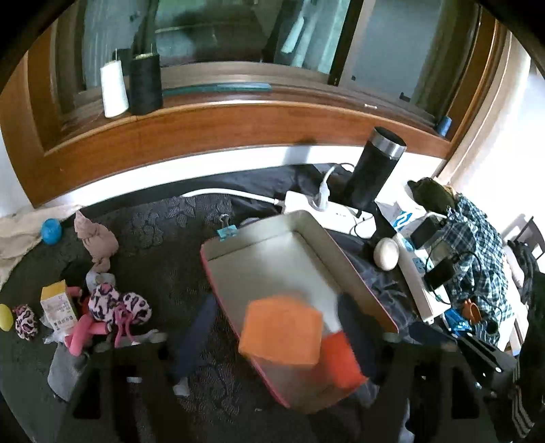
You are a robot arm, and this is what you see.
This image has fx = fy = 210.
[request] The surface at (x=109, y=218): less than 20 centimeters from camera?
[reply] No.
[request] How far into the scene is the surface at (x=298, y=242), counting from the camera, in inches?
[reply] 14.1 inches.
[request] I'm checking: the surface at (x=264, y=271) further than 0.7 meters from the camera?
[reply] No.
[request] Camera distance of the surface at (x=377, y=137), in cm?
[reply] 29.3 centimeters.
